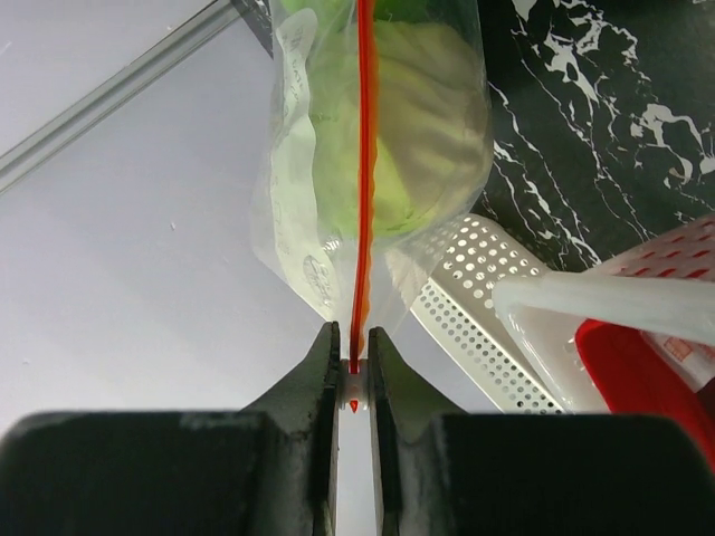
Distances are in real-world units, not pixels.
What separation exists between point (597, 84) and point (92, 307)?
2.387ft

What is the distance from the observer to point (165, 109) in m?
0.651

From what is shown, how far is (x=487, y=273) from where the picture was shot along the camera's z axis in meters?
0.355

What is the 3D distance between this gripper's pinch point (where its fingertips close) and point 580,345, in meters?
0.078

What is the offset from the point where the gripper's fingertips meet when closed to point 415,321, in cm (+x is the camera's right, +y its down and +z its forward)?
(10.3, 7.3, 68.8)

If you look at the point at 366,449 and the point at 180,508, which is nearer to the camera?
the point at 180,508

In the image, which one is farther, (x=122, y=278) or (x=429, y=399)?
(x=122, y=278)

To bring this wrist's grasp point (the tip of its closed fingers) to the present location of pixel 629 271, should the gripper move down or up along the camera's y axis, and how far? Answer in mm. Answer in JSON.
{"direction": "up", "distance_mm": 20}

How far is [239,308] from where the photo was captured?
2.440 ft

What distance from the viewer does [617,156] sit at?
0.739 ft

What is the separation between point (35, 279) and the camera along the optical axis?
648 mm

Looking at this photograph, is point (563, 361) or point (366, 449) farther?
point (366, 449)

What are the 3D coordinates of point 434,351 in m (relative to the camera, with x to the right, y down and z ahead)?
(0.142, 0.155, 0.865)

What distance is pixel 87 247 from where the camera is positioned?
660 mm

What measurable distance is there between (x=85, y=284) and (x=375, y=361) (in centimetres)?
70.7

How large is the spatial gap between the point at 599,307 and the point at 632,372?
0.048 meters

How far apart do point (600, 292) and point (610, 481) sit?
0.097 metres

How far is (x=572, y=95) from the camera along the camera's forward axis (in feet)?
0.727

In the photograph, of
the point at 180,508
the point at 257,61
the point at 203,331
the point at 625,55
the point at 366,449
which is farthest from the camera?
the point at 366,449

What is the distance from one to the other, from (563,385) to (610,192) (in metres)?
0.118

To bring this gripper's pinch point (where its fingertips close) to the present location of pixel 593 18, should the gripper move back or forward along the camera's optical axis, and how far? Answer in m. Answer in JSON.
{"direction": "forward", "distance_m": 0.034}

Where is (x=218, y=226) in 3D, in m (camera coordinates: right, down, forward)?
(-0.232, -0.075, 0.707)

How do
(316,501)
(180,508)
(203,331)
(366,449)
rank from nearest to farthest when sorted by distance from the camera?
(180,508), (316,501), (203,331), (366,449)

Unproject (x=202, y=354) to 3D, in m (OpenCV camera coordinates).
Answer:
(-0.271, 0.139, 0.742)

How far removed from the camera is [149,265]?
2.263ft

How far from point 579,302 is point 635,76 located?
0.398 feet

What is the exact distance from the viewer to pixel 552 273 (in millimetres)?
138
